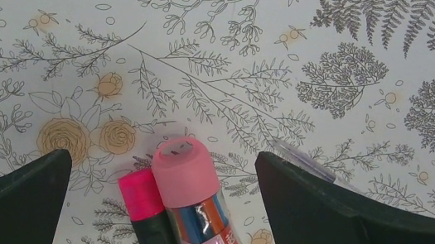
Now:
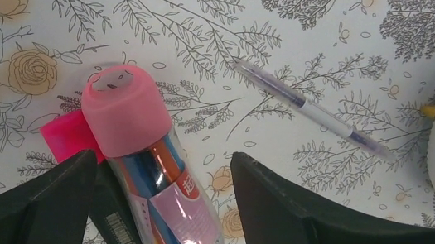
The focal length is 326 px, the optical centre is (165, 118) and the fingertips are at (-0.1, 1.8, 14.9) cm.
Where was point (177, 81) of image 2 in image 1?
[226, 153]
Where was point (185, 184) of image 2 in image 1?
[227, 237]
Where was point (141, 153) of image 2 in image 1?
[193, 207]
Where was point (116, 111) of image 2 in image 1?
[177, 171]
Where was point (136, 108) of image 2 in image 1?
[192, 171]
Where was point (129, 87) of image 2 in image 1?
[188, 154]
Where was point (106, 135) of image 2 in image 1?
[168, 189]
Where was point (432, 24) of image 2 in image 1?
out of view
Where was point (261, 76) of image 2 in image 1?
[296, 154]
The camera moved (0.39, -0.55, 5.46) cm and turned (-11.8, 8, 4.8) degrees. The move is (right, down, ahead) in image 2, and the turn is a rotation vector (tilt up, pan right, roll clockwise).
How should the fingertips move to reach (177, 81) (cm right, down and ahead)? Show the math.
Same point in image 1: (226, 153)
Lens distortion: small
With the camera's turn undone = (226, 153) rotated by (11.8, -8, -4.8) degrees = (180, 82)
Shift in x = 180 - 177 = 3 px, too small to triangulate
Depth by eye ~ 20.4 cm
Right of the camera = (x - centre x) * depth / focal length = (177 - 165) * 20.4 / 326 = 0.8 cm
Down from the camera = (y - centre y) * depth / focal length = (81 - 118) * 20.4 / 326 = -2.3 cm
From the fingertips = (right, down, depth) - fingertips = (0.8, -2.3, 20.4) - (-0.1, 1.8, 14.9) = (0.9, -4.1, 5.5) cm
Is that point where the fingertips would close? no
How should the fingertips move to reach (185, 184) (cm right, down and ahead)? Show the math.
Same point in image 1: (227, 237)
Lens distortion: small
With the camera's turn undone = (227, 237) rotated by (11.8, -8, -4.8) degrees = (185, 161)
Shift in y = 161 - 184 = -23 px
Pixels from centre = 161 - 118 = 43 px
Depth = (focal length * move down - pixels from centre * move ahead) / shift = (326 * (-0.55) - 43 * 5.46) / (-23) = (-179.3 - 234.78) / (-23) = -414.08 / (-23) = 18.0 cm
Right of the camera = (x - centre x) * depth / focal length = (185 - 165) * 18.0 / 326 = 1.1 cm
Down from the camera = (y - centre y) * depth / focal length = (184 - 118) * 18.0 / 326 = 3.6 cm
From the fingertips = (right, down, depth) - fingertips = (1.1, 3.6, 18.0) - (-0.1, 1.8, 14.9) = (1.2, 1.8, 3.1) cm
Is that point where the fingertips would close? no
